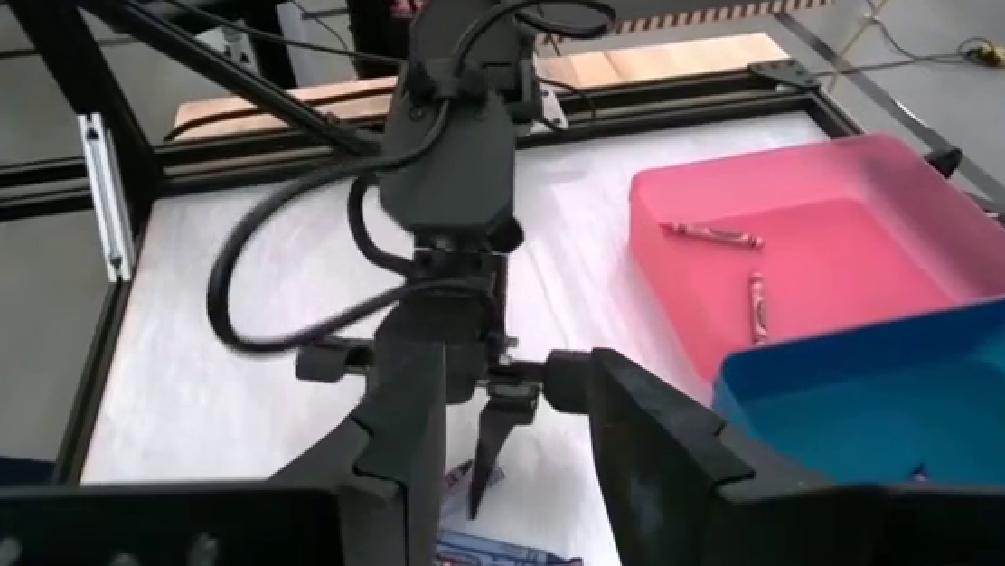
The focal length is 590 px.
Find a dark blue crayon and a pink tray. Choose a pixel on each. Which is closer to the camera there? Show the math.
Dark blue crayon: pixel (476, 559), depth ≈ 34.9 cm
Pink tray: pixel (884, 250), depth ≈ 51.8 cm
Depths: 34.9 < 51.8
Closer: dark blue crayon
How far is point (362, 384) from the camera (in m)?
0.450
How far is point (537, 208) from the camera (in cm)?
57.0
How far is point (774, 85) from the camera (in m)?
0.669
